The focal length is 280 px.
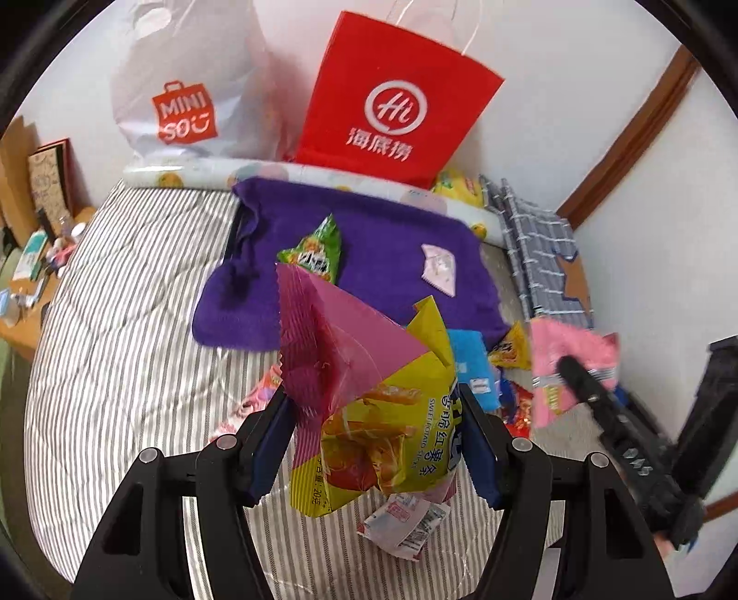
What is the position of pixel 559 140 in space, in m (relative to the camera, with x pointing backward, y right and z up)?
(-0.453, 0.420, 0.395)

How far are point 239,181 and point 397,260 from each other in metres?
0.24

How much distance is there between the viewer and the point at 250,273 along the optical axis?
271 millimetres

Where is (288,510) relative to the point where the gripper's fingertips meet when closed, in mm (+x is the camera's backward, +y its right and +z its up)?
(-55, -70, -127)

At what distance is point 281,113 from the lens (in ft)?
1.07

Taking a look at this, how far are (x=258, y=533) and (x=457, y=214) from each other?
49.0 cm

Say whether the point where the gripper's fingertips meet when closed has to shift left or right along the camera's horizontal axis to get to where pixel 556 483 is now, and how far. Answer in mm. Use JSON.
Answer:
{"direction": "right", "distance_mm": 52}

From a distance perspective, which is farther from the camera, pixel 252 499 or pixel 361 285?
pixel 361 285

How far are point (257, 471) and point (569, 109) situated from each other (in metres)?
0.73

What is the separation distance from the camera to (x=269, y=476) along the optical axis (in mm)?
73

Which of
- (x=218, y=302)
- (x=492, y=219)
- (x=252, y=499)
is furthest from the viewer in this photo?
(x=492, y=219)

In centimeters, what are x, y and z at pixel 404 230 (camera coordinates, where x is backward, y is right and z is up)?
(-40.2, 4.4, 12.4)

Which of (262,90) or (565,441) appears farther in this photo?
(565,441)

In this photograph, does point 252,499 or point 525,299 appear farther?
point 525,299

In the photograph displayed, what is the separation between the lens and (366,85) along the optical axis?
27.8 cm

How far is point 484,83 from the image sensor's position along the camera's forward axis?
0.26m

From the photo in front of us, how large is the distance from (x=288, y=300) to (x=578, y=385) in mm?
185

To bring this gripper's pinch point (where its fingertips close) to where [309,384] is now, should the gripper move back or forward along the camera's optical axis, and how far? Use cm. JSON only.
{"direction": "back", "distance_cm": 3.2}

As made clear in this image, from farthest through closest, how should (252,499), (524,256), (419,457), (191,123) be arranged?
(524,256)
(191,123)
(419,457)
(252,499)

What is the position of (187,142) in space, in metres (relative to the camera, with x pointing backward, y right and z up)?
(-0.262, -0.246, 0.227)

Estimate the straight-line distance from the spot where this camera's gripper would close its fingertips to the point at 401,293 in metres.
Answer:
0.22

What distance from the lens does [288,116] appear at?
390mm

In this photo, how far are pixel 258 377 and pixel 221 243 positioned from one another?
0.17m

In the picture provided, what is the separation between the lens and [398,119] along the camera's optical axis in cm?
32.5

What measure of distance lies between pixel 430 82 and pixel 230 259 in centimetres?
32.8

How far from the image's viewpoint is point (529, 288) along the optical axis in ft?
1.37

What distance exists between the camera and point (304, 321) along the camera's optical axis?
0.330 ft
